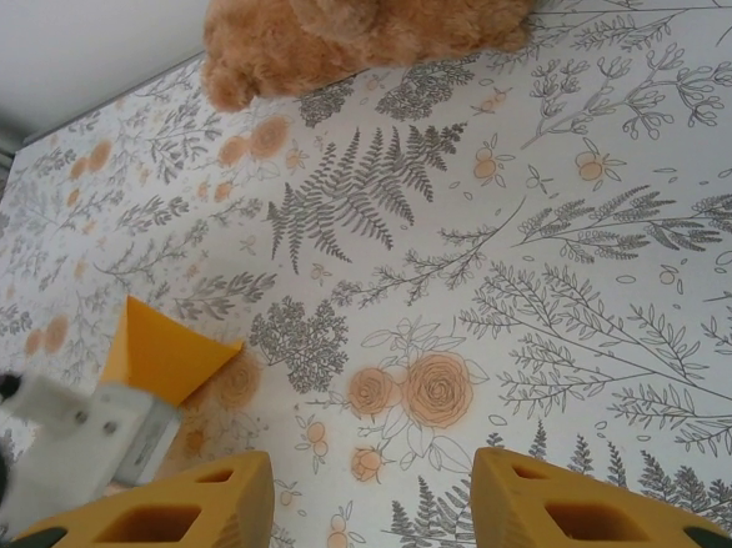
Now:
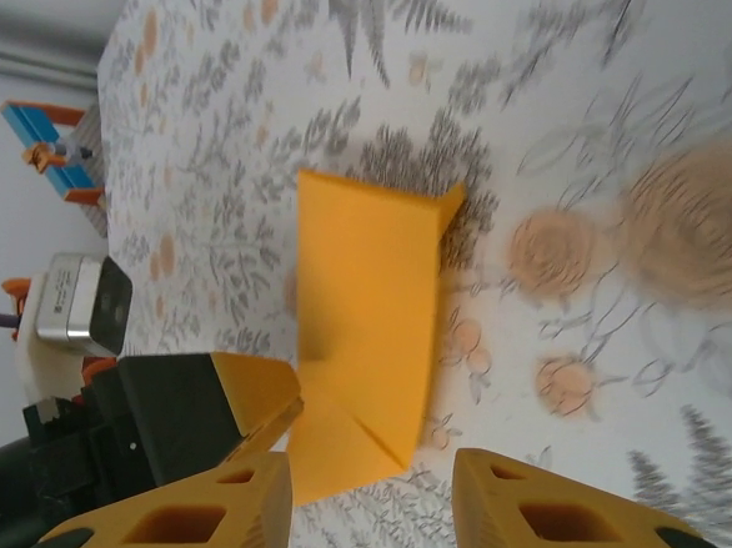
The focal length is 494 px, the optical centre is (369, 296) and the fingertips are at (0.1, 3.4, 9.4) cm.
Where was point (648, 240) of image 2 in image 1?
[415, 391]
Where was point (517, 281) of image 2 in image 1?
[351, 403]
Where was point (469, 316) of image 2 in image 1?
[319, 420]
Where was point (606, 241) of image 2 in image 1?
[397, 389]
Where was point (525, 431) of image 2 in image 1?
[340, 491]
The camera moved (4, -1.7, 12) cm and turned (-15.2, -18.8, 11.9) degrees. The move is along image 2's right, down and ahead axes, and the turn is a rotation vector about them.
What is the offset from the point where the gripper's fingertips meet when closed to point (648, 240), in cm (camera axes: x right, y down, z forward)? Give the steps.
In image 1: (415, 391)
Lens distortion: too large to triangulate
Depth by eye ≈ 12.7 cm
Right of the camera = (x - centre x) × depth / focal length = (648 - 369) × 12.7 / 494 = 7.2 cm
Down from the camera = (y - centre y) × depth / focal length = (240 - 296) × 12.7 / 494 = -1.4 cm
From the fingertips = (right, down, depth) - fingertips = (7.2, -1.4, 12.7) - (0.1, 3.4, 9.4) = (7.1, -4.8, 3.3) cm
If I closed now, would that point be between the fingertips? no
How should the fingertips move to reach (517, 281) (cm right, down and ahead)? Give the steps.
In image 1: (351, 403)
Lens distortion: small, but the point shifts too little to triangulate reliably
Depth by eye ≈ 15.8 cm
Right of the camera = (x - centre x) × depth / focal length = (517 - 369) × 15.8 / 494 = 4.7 cm
Down from the camera = (y - centre y) × depth / focal length = (281 - 296) × 15.8 / 494 = -0.5 cm
From the fingertips = (right, down, depth) - fingertips = (4.7, -0.5, 15.8) - (0.1, 3.4, 9.4) = (4.6, -3.9, 6.4) cm
If I closed now, would that point be between the fingertips? no
